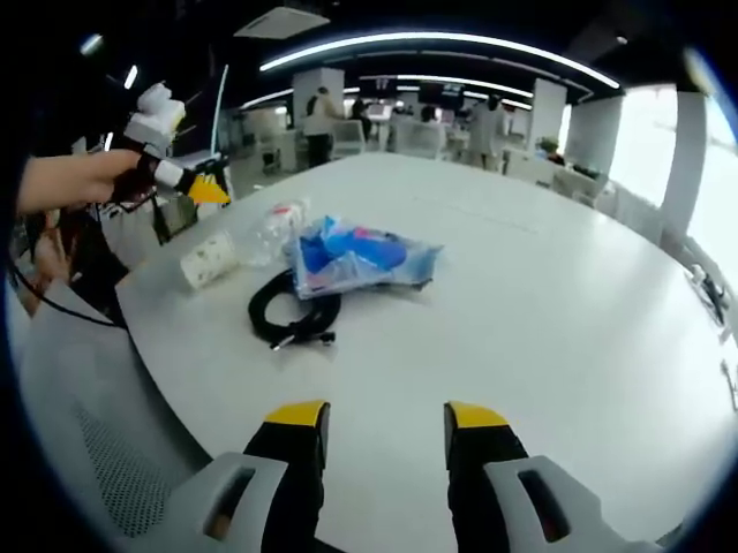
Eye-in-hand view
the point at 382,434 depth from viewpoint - 16.1 cm.
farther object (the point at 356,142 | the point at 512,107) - The point at 512,107.
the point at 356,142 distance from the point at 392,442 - 304.8 cm.
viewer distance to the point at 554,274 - 32.8 cm.
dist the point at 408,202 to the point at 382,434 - 47.0 cm.
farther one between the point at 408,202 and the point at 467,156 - The point at 467,156.
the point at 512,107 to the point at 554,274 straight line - 584.8 cm.
